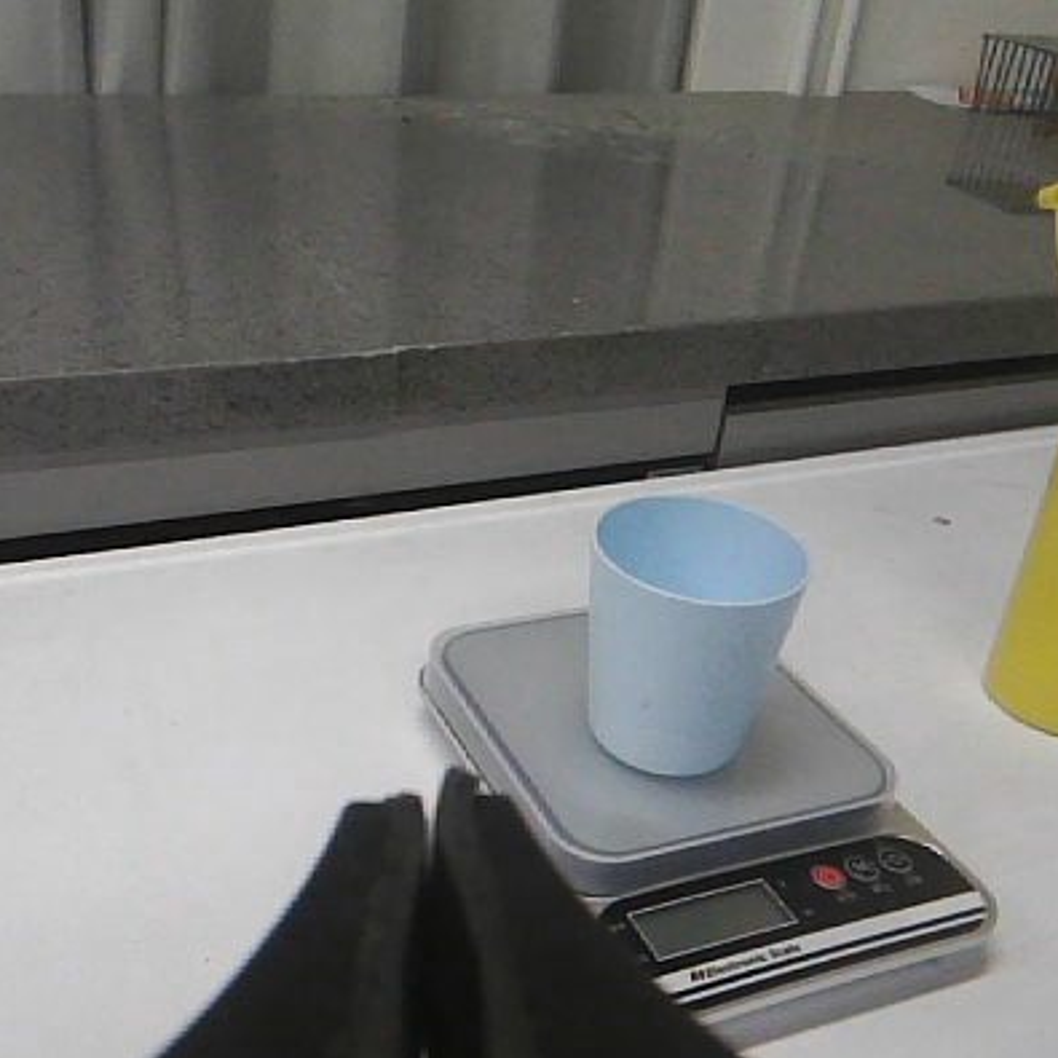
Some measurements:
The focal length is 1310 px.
true width of the cup located at (695, 574): 0.066 m
the cup located at (695, 574) span: 0.102 m
lens-to-cup located at (695, 574) distance: 0.494 m
